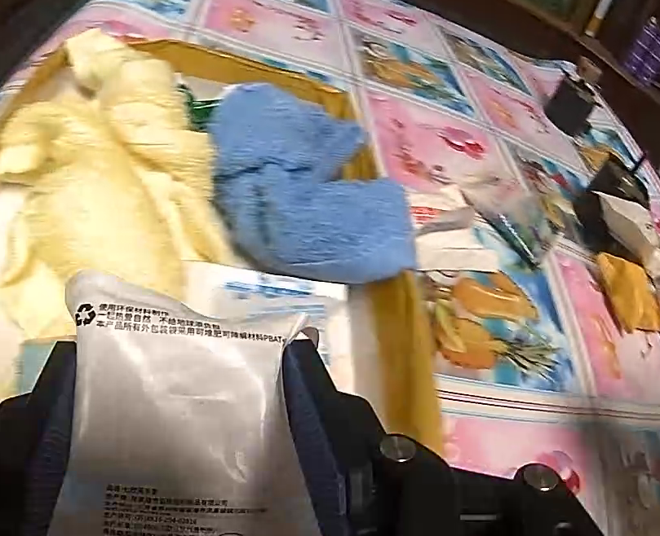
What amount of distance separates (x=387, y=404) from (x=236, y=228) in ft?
0.334

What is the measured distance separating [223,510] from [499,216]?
0.303 meters

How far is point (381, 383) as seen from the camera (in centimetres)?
20.9

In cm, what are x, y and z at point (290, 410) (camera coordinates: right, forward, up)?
(-0.8, 11.1, -3.2)

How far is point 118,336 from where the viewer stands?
10.5 cm

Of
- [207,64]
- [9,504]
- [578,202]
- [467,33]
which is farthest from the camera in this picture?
[467,33]

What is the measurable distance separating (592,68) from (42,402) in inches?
26.14

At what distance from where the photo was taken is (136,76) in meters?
0.206

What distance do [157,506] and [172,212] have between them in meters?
0.141

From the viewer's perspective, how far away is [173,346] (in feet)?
0.352

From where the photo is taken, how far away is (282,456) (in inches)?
4.34

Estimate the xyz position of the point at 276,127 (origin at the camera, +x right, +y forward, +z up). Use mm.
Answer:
(-25, 240, 69)

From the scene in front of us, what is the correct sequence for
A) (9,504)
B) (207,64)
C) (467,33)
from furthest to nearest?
(467,33), (207,64), (9,504)

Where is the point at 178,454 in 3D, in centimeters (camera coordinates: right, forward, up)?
(-3.1, 10.1, -4.1)

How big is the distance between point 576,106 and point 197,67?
19.39 inches

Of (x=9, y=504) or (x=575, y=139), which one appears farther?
(x=575, y=139)

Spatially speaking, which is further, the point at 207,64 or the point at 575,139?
the point at 575,139

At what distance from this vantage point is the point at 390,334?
0.699 ft

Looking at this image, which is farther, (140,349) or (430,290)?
(430,290)

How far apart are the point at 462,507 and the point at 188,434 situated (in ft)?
0.198

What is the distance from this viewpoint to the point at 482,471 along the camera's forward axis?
8.92 inches

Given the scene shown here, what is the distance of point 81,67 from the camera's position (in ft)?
0.806

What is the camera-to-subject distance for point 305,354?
117 millimetres
